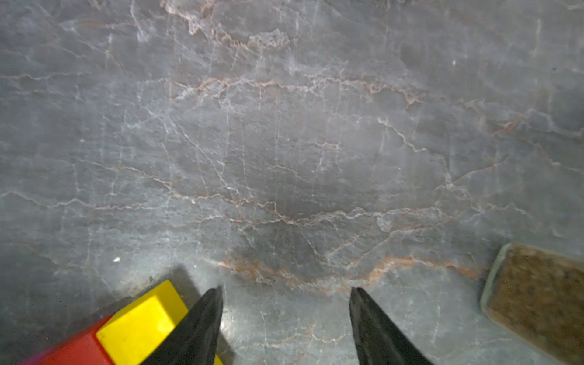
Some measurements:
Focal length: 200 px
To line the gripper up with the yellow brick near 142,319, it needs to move 7 cm to the left.
